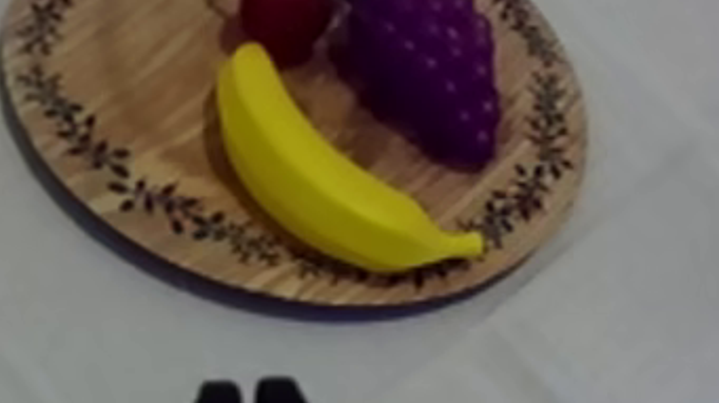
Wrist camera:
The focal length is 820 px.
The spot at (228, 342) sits 33.8 cm from the camera.
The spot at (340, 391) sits 33.8 cm from the camera.
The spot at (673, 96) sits 53.2 cm from the camera.
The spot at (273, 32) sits 42.1 cm from the camera.
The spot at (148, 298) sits 34.1 cm from the camera.
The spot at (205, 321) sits 34.1 cm from the camera.
